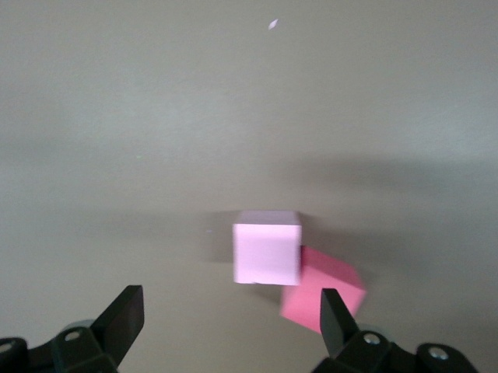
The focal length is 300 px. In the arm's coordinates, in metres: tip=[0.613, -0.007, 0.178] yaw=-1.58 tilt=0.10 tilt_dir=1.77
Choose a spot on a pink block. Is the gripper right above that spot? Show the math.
Pink block: at (322, 271)
Where the gripper would land: (253, 241)
Gap right in the image ≈ 0.065 m
Gap up in the image ≈ -0.031 m
Image right, in the arm's axes = (cos(yaw), sin(yaw)) = (cos(-1.58), sin(-1.58)) = (-0.009, -1.000)
Image up, in the arm's axes = (-sin(yaw), cos(yaw)) = (1.000, -0.009)
Move = gap right · image right + gap up · image up = 0.065 · (-0.009, -1.000) + (-0.031) · (1.000, -0.009) = (-0.032, -0.065) m
Goal = tip + move = (0.613, -0.007) + (-0.032, -0.065) = (0.581, -0.072) m
Distance to move = √((-0.032)² + (-0.065)²) = 0.072 m
Lined up (within 0.02 m)? 0.072 ≥ 0.02, so no
